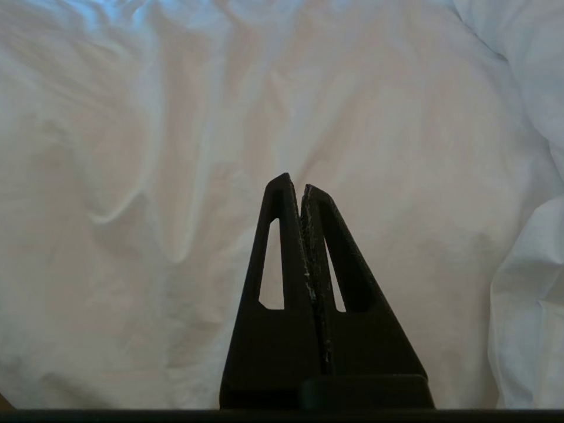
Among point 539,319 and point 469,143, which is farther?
point 469,143

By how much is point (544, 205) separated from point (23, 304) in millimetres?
407

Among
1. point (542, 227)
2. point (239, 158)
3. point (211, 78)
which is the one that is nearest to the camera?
point (542, 227)

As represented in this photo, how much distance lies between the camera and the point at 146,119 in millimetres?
368

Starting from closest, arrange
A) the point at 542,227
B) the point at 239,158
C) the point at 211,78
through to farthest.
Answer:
the point at 542,227, the point at 239,158, the point at 211,78

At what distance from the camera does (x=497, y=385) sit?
32.2cm

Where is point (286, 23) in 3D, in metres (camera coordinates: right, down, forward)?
(0.007, -0.292, 0.589)

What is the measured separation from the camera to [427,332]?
31.3 cm

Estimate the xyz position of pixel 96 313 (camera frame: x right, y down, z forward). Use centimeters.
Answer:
(-15.4, 8.4, 30.9)

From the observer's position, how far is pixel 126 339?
31.0cm

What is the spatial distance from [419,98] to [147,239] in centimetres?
30.2

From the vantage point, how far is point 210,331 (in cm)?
30.9

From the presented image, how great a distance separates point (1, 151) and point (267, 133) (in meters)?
0.226

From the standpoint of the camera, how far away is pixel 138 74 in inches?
16.89

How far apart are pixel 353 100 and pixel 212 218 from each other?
0.190m

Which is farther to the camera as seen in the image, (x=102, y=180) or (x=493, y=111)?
(x=493, y=111)

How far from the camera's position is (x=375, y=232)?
1.048 ft

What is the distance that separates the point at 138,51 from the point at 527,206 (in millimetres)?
466

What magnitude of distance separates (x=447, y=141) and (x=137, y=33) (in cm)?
45.4

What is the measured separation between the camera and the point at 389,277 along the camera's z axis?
313 millimetres

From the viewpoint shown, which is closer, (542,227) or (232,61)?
(542,227)

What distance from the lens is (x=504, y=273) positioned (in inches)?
12.04

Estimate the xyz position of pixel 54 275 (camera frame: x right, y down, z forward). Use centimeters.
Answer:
(-18.5, 5.2, 30.3)
